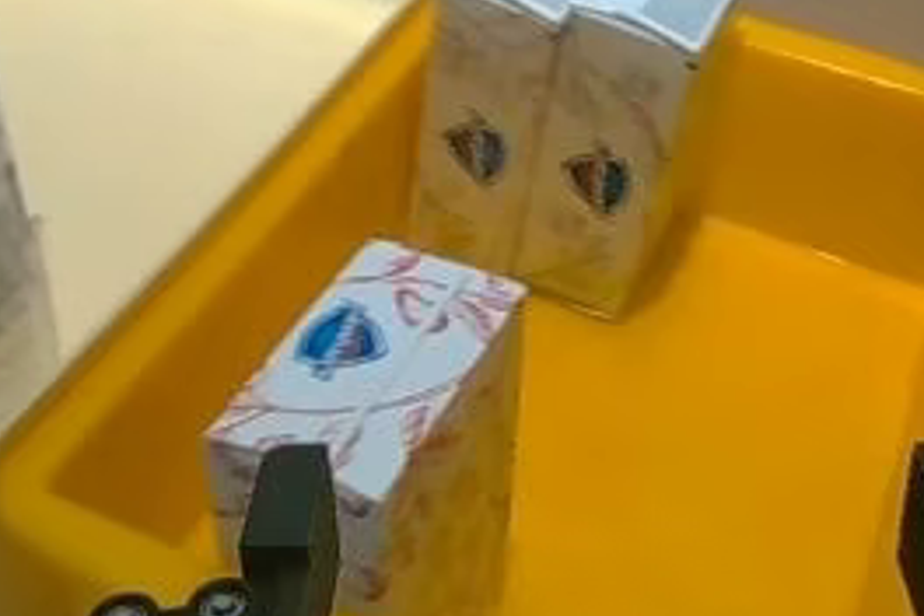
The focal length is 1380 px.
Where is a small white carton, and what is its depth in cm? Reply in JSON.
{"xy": [628, 99], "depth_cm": 35.6}
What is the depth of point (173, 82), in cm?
48.2
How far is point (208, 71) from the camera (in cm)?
48.7
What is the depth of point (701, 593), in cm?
34.2
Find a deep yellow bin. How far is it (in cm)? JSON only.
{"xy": [698, 600], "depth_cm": 34.1}
